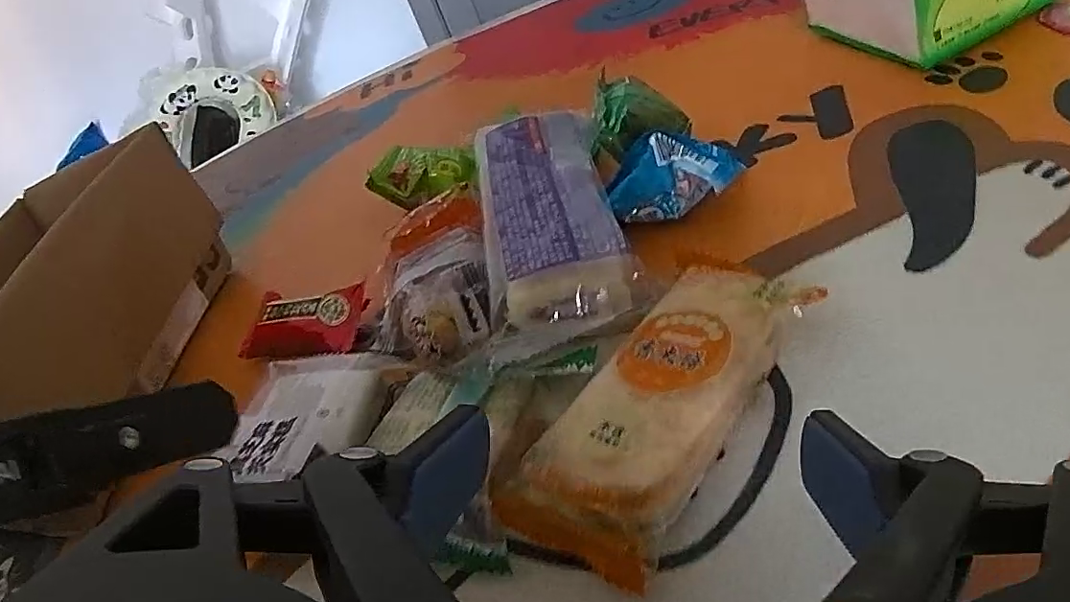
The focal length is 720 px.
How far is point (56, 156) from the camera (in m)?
1.69
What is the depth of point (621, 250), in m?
0.23
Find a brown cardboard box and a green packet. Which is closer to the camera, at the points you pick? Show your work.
Brown cardboard box: pixel (81, 297), depth ≈ 24.5 cm
Green packet: pixel (629, 107), depth ≈ 28.4 cm
Compare the depths: 24.5 < 28.4
Closer to the camera: brown cardboard box
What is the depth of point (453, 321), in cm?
22.5
